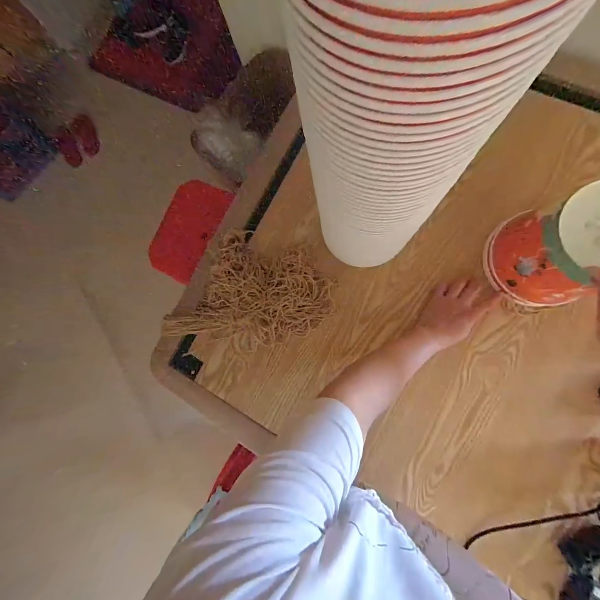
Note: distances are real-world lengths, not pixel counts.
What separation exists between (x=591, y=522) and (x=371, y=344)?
43.0 cm

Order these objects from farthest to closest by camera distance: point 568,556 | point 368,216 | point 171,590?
point 568,556, point 368,216, point 171,590

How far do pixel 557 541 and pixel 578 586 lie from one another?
0.172ft

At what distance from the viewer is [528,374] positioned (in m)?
0.480

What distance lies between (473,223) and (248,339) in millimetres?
480

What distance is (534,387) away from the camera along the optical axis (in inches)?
18.80

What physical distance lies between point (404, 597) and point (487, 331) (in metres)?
0.413

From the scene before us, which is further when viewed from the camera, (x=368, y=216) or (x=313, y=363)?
(x=313, y=363)

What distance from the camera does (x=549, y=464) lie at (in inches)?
18.07

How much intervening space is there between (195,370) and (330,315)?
0.295 metres

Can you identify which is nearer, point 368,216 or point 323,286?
point 368,216

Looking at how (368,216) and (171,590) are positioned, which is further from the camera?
(368,216)

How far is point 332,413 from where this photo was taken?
0.964 ft

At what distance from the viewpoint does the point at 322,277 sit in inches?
20.55

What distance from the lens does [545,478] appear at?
459 mm

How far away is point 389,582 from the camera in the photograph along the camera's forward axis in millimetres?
209

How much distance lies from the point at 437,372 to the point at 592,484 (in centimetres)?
28.3

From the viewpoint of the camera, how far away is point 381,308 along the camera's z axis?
0.524 metres

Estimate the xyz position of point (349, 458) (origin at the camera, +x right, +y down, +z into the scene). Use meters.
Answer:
(0.048, 0.154, 0.269)

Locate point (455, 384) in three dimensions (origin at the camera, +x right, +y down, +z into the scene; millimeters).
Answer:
(274, 150, 488)

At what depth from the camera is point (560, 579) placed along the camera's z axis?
0.436m

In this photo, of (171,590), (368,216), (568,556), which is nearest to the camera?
(171,590)

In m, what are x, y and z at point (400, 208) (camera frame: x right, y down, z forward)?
(0.107, -0.098, 0.294)
